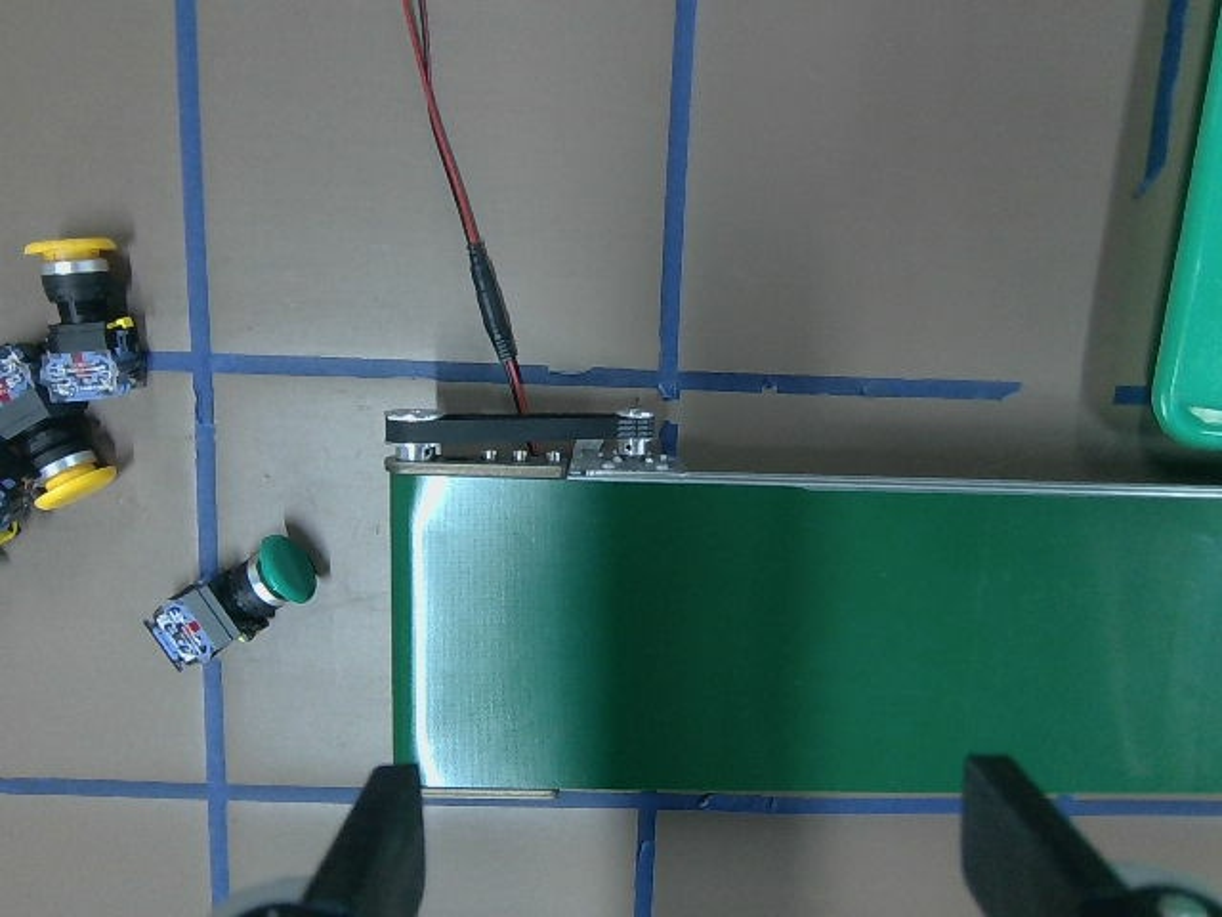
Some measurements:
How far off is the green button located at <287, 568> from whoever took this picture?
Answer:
Around 45.7 cm.
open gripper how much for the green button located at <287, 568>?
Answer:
Around 2.5 cm.
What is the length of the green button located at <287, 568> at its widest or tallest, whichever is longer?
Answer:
Around 3.6 cm.
